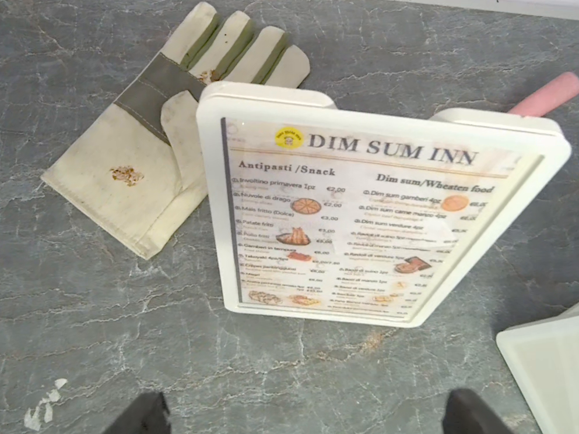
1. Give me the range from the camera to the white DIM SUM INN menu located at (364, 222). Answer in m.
Around 0.228 metres
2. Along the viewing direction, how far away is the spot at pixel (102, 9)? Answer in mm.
Around 434 millimetres
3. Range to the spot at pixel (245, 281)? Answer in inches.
Around 11.6 inches
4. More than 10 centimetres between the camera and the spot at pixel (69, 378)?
Yes
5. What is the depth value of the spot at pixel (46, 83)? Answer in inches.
Around 15.9 inches
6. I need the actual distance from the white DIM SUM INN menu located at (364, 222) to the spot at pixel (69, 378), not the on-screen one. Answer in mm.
Around 269 millimetres
